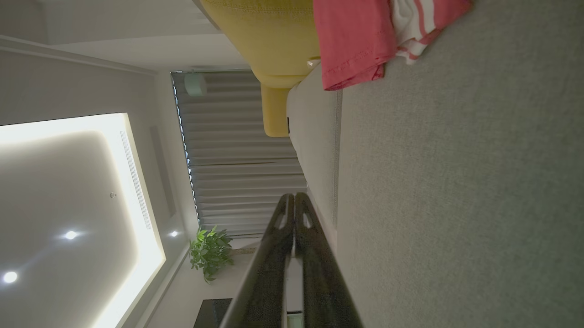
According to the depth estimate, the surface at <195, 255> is 3415 mm from the camera.
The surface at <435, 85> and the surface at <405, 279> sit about 160 mm from each other.
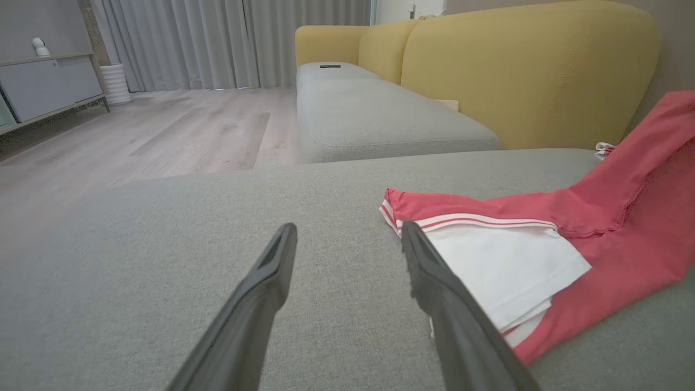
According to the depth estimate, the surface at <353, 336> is 197 mm from the camera.
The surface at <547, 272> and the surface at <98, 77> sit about 3328 mm from each other.
